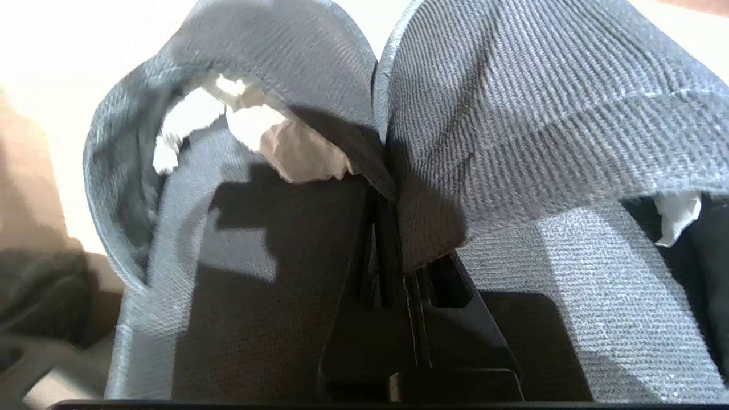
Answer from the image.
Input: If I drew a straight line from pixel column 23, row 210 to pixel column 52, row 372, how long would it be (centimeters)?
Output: 26.1 centimeters.
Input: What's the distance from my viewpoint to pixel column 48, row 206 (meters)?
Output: 0.420 meters.
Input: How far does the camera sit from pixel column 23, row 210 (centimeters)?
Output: 42.0 centimeters.
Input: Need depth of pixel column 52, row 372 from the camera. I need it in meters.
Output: 0.259 meters.
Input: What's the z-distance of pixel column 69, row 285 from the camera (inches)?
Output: 15.3 inches.
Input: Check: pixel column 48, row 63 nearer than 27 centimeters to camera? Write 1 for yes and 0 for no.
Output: 0
